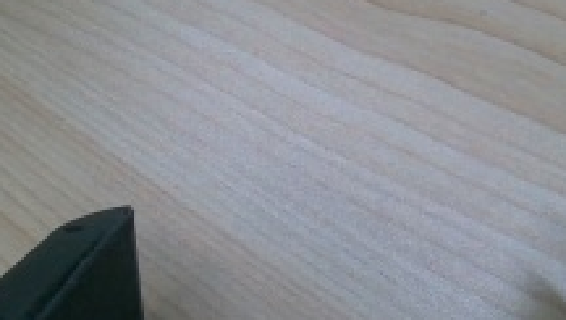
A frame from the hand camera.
What's the distance from my viewpoint to pixel (9, 313)?
(A) 121 millimeters
(B) 62 millimeters
Answer: B
does the camera sit more than 200 millimeters from pixel (245, 318)
(A) No
(B) Yes
Answer: A
Depth of pixel (61, 271) from the viewer?
(A) 71 millimeters
(B) 42 millimeters
(C) 15 millimeters
(D) 25 millimeters
Answer: A
pixel (302, 140) further from lens than pixel (85, 232)
(A) No
(B) Yes
Answer: B
Where along the depth axis is pixel (273, 224), counting from the camera?
(A) 193 millimeters
(B) 555 millimeters
(C) 327 millimeters
(D) 113 millimeters
Answer: D
Estimate how far from the lens pixel (271, 219) is.
(A) 74 millimeters
(B) 114 millimeters
Answer: B
